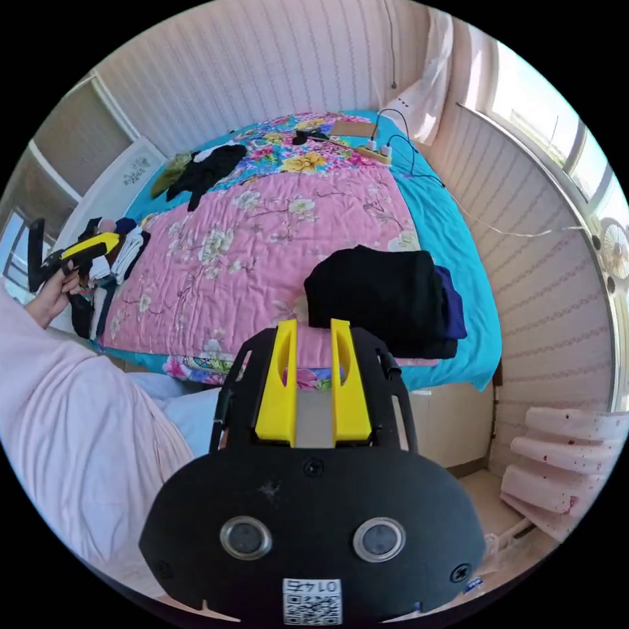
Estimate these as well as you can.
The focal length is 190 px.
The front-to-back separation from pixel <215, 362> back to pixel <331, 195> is 12.7 cm.
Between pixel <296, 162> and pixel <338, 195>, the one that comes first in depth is pixel <338, 195>.
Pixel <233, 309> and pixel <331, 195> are 59.7 cm apart.
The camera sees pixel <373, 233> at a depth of 60.9 cm.
